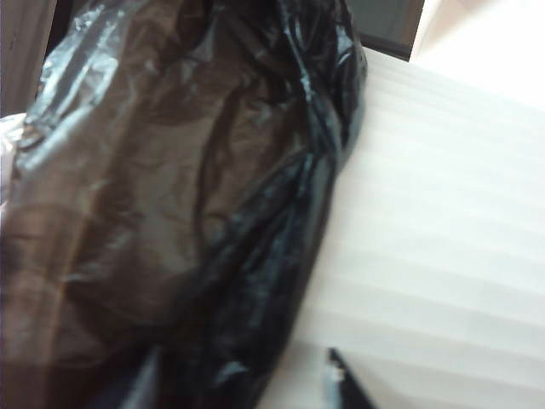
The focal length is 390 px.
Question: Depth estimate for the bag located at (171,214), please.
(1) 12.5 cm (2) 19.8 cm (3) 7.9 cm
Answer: (3) 7.9 cm

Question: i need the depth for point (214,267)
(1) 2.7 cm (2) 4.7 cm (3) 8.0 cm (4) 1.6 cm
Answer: (3) 8.0 cm

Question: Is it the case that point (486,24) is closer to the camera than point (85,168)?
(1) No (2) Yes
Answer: (1) No

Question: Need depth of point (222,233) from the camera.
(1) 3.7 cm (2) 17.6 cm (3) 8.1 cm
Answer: (3) 8.1 cm

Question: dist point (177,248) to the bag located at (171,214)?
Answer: 0.7 cm

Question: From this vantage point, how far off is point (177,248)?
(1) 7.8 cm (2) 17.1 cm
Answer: (1) 7.8 cm

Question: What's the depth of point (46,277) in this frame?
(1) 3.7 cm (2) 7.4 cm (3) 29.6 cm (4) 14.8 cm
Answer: (2) 7.4 cm

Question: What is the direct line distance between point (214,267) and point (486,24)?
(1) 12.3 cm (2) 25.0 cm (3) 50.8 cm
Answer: (3) 50.8 cm

